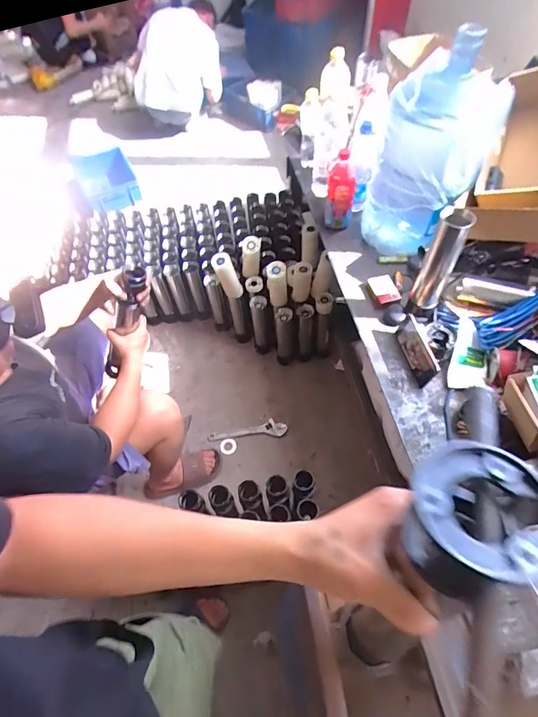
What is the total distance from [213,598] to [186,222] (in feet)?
4.810

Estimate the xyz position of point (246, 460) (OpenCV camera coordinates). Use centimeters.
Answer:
(-8.6, 38.0, 154.5)

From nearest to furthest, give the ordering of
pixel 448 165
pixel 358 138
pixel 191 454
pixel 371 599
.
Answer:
pixel 371 599
pixel 448 165
pixel 358 138
pixel 191 454

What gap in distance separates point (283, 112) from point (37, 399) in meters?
1.489

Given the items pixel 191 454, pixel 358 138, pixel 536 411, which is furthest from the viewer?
pixel 191 454

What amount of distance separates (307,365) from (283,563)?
144.7cm

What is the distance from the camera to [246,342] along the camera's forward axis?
6.186ft

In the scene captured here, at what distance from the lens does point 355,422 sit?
1555mm

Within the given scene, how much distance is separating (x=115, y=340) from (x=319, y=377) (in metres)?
0.884

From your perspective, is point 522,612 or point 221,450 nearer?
point 522,612

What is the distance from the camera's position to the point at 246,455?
1552 millimetres

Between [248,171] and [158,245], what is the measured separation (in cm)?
101.1

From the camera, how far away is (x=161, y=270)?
1.685 metres

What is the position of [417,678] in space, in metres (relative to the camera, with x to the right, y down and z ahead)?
(0.204, 0.439, 0.565)

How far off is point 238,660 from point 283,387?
910 mm

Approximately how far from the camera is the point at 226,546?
323 millimetres

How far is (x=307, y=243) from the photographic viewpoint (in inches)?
61.85

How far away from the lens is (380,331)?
1065mm

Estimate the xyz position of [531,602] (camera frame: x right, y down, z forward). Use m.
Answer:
(0.306, 0.285, 0.480)

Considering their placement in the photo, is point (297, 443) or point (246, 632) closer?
point (246, 632)

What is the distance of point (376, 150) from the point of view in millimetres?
1183

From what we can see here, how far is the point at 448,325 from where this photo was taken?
3.260 feet

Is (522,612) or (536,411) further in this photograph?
(536,411)
